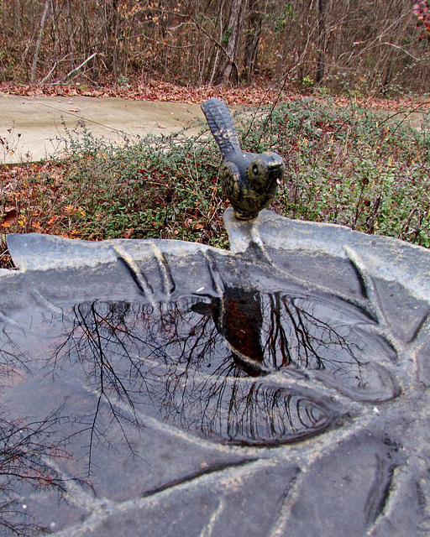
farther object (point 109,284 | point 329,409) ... point 109,284
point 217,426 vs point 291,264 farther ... point 291,264
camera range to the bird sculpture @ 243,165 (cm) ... 51
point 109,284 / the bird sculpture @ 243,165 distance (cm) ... 14
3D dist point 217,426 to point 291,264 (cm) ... 16
